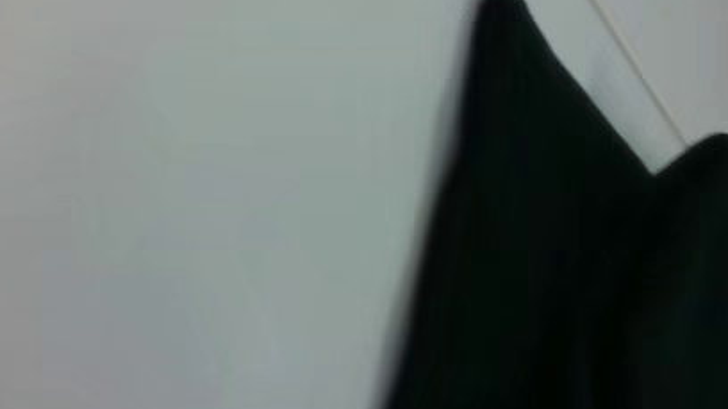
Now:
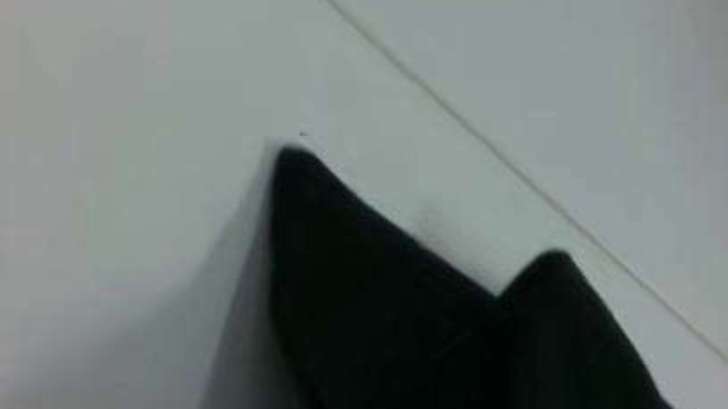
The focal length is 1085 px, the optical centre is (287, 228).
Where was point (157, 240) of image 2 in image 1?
out of view
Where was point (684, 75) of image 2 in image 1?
out of view
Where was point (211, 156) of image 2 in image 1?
out of view
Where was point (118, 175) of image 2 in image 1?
out of view
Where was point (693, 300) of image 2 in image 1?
[633, 23]
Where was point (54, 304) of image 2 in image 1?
out of view
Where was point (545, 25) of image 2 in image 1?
out of view
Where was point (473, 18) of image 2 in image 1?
out of view
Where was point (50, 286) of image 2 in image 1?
out of view
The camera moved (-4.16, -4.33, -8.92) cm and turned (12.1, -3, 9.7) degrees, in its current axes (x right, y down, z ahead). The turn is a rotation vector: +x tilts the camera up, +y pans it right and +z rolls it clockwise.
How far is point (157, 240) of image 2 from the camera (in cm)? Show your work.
Same point in image 1: out of view, so can't triangulate
Depth ≈ 27.2 cm
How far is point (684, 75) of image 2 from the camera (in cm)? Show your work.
Same point in image 1: out of view, so can't triangulate
Depth ≈ 61.9 cm
